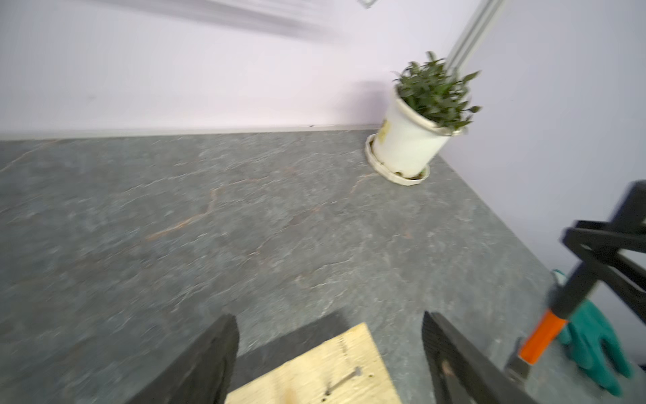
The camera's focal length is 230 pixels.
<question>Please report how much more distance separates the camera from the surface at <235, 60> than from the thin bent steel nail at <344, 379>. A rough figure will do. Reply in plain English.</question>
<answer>The depth of the surface at <235, 60> exceeds that of the thin bent steel nail at <344, 379> by 8 inches.</answer>
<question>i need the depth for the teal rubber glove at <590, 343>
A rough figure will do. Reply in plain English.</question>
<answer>Measured from the camera, the teal rubber glove at <590, 343> is 15 inches away.</answer>
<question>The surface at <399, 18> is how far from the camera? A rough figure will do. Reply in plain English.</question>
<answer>The depth of the surface at <399, 18> is 20 inches.</answer>
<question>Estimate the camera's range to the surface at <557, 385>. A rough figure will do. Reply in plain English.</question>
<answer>Relative to the camera, the surface at <557, 385> sits at a depth of 13 inches.</answer>
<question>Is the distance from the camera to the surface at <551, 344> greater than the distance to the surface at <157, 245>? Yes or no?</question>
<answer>yes</answer>
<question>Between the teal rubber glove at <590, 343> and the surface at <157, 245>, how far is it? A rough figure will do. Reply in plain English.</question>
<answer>Going straight from the surface at <157, 245> to the teal rubber glove at <590, 343> covers 27 inches.</answer>
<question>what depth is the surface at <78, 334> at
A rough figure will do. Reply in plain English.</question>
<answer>Measured from the camera, the surface at <78, 334> is 8 inches away.</answer>
